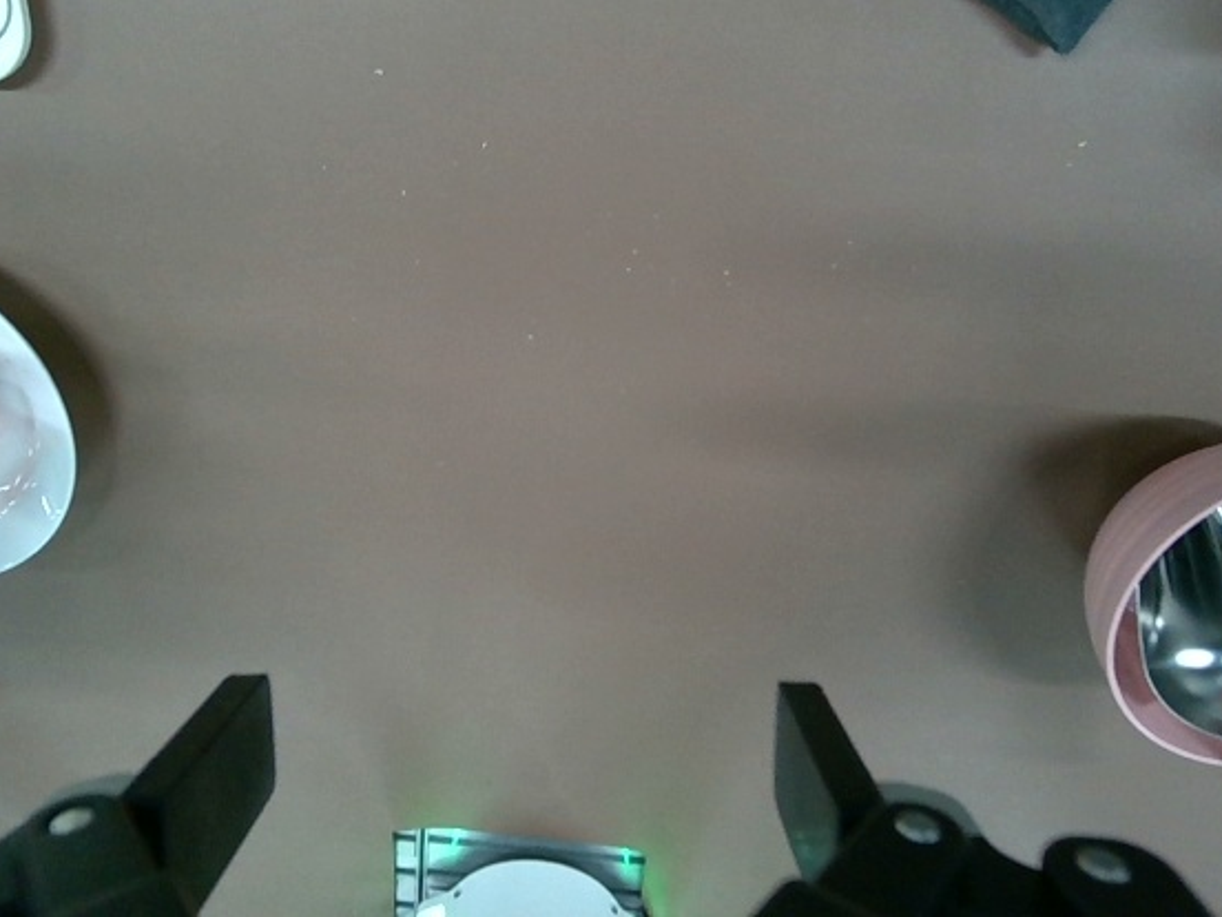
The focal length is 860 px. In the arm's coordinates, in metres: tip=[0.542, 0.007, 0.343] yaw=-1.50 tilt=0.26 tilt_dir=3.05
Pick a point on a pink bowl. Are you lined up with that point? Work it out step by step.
Pink bowl: pixel (1181, 495)
Spot straight below the gripper: (588, 273)
Error right in the image ~ 0.316 m
Error up in the image ~ -0.102 m
Image right, in the arm's axes = (cos(yaw), sin(yaw)) = (cos(-1.50), sin(-1.50)) = (0.071, -0.997)
Image up, in the arm's axes = (-sin(yaw), cos(yaw)) = (0.997, 0.071)
Move = error right * image right + error up * image up = 0.316 * (0.071, -0.997) + (-0.102) * (0.997, 0.071) = (-0.079, -0.322) m
Goal = tip + move = (0.542, 0.007) + (-0.079, -0.322) = (0.463, -0.315) m
Distance to move = sqrt((-0.079)**2 + (-0.322)**2) = 0.332 m
Lined up (within 0.02 m)? 0.332 >= 0.02, so no
